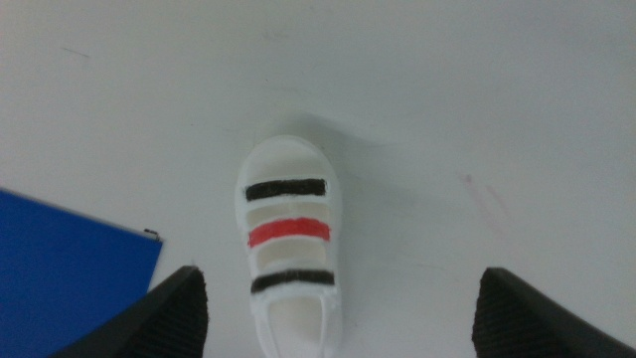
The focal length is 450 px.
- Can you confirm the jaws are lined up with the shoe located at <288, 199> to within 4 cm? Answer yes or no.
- yes
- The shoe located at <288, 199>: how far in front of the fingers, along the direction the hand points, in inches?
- roughly 3.9 in
